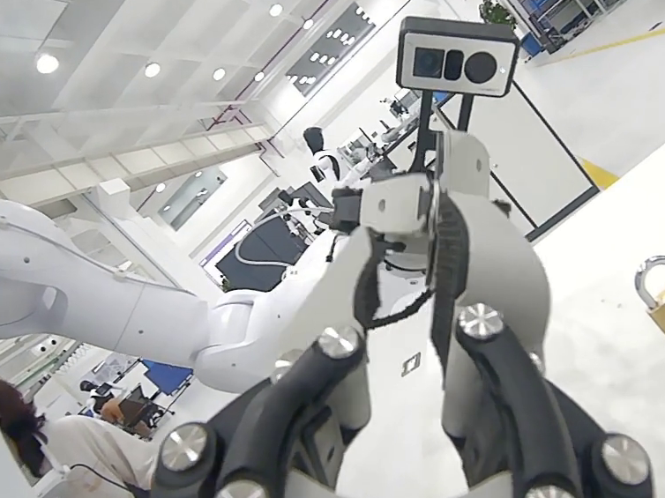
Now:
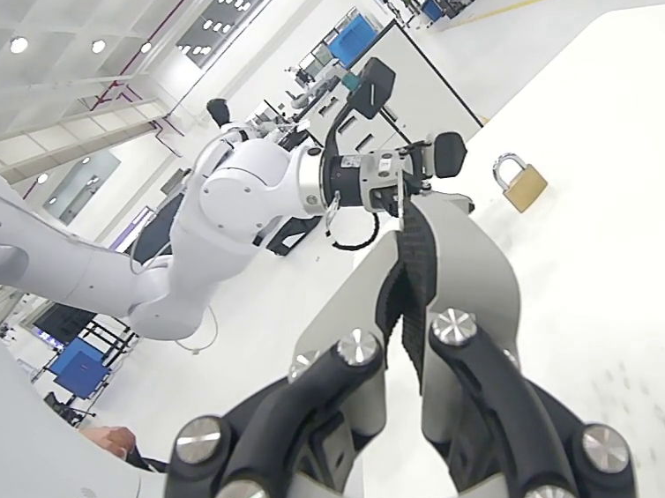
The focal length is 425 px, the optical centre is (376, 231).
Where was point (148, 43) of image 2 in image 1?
[261, 72]
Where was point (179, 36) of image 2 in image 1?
[289, 67]
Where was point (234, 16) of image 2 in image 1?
[339, 49]
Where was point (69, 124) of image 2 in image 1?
[187, 141]
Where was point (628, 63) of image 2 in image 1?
out of view
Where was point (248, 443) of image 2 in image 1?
on the gripper
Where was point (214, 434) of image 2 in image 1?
on the gripper
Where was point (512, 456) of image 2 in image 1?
on the gripper
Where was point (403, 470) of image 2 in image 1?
out of view
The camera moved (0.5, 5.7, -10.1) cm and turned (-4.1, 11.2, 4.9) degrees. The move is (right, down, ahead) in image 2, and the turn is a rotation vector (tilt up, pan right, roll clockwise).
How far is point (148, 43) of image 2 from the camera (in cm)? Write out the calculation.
Match in image 1: (261, 72)
Lens distortion: too large to triangulate
Estimated depth ≈ 563.8 cm
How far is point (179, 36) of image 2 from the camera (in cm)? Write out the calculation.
Match in image 1: (289, 67)
Lens distortion: small
With the camera's turn undone = (289, 67) rotated by (4.1, -11.2, -4.9) degrees = (176, 31)
Shift in y = 31 - 36 = -5 px, too small to triangulate
Estimated depth ≈ 569.1 cm
